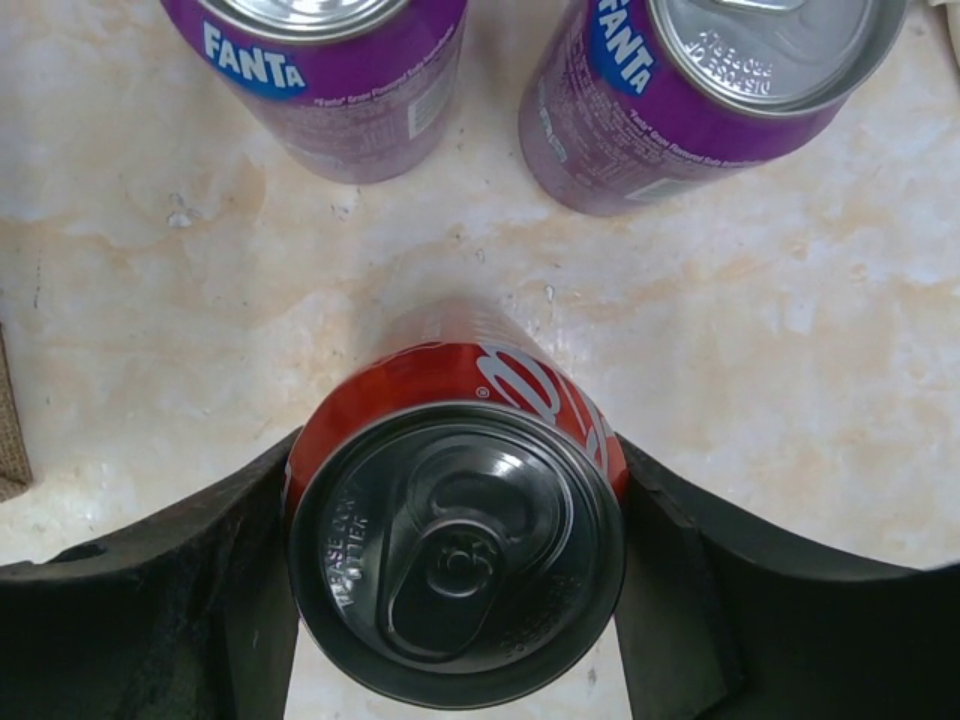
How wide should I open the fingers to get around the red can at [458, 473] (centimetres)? Roughly 6.4 centimetres
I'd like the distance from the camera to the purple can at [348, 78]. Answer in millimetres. Roughly 115 millimetres
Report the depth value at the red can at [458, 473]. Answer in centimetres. Roughly 9.5 centimetres
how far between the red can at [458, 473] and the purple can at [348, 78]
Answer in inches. Roughly 3.1 inches
